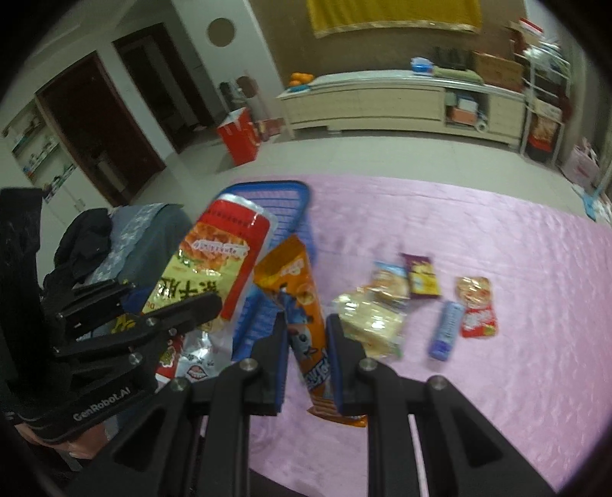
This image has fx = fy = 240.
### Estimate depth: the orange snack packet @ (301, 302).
9.6 centimeters

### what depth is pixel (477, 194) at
37.0 centimeters

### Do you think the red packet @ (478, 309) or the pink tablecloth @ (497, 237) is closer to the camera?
the red packet

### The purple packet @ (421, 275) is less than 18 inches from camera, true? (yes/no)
yes

